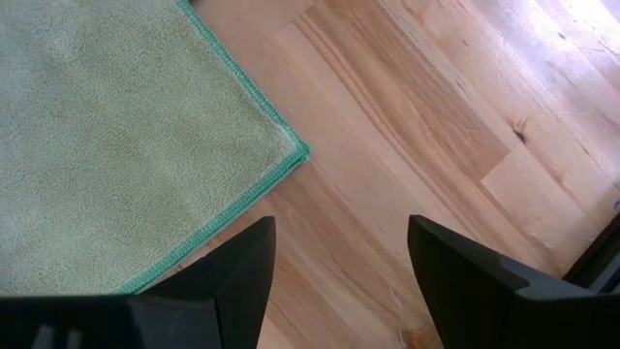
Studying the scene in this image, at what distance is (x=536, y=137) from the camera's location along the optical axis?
9.04 inches

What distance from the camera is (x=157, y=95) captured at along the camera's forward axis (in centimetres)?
19.7

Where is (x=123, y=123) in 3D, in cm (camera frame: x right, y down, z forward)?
(-11.9, -3.3, 19.3)

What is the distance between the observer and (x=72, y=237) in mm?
182

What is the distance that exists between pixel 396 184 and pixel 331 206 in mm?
47

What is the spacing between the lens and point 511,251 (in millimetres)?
218

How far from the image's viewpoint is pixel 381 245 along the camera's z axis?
0.21 m

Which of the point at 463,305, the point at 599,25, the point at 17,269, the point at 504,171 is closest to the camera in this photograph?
the point at 463,305

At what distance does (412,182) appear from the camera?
213mm

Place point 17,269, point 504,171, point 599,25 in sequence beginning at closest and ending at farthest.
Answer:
point 17,269, point 504,171, point 599,25

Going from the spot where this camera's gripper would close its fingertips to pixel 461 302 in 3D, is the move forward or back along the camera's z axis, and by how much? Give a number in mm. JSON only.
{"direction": "back", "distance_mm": 34}

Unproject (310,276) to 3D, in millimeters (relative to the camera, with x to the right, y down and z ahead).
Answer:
(-3, 63, 198)

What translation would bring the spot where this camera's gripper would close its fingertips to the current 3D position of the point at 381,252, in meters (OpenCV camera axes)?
(0.032, 0.031, 0.096)

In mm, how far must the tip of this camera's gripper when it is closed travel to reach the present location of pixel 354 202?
98

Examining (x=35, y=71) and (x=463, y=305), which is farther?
(x=35, y=71)

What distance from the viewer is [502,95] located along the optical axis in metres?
0.23

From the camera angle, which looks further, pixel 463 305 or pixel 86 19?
pixel 86 19

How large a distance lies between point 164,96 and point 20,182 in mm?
95

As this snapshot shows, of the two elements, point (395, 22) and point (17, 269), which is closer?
point (17, 269)

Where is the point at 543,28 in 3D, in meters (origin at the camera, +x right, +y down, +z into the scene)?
(0.176, -0.114, 0.240)

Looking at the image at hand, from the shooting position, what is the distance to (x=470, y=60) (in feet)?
0.75

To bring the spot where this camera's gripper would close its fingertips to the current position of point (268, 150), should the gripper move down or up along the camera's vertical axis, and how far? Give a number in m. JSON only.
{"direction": "up", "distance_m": 0.035}

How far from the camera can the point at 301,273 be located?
0.648 ft

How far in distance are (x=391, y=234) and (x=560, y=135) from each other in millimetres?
151

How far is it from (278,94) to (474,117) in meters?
0.14

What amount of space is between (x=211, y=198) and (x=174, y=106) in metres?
0.06

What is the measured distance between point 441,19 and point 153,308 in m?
0.26
